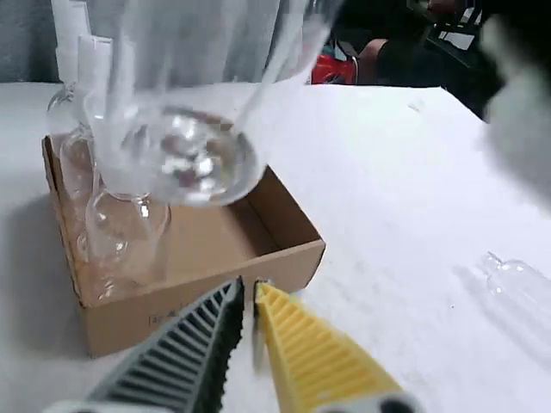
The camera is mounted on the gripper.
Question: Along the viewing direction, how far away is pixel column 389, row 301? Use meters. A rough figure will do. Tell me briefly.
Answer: In camera coordinates, pixel column 389, row 301 has a depth of 0.31 m.

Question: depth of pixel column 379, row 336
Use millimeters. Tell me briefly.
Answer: Pixel column 379, row 336 appears at a camera distance of 280 mm.

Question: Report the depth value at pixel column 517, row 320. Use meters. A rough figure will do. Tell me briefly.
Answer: Pixel column 517, row 320 appears at a camera distance of 0.33 m.

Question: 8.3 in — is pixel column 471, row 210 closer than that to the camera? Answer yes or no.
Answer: No.

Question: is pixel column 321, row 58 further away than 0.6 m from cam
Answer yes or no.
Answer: Yes.

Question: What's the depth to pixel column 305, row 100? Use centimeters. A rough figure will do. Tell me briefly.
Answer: Along the camera's viewing axis, pixel column 305, row 100 is 53 cm out.

